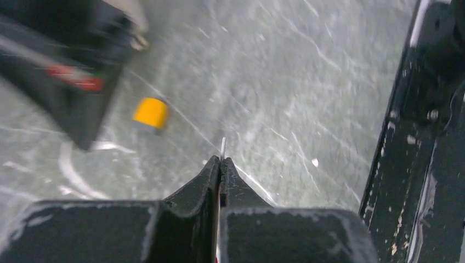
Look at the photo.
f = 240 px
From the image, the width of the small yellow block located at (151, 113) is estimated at 4.6 cm.
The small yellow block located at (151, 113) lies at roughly 35.9 cm from the camera.
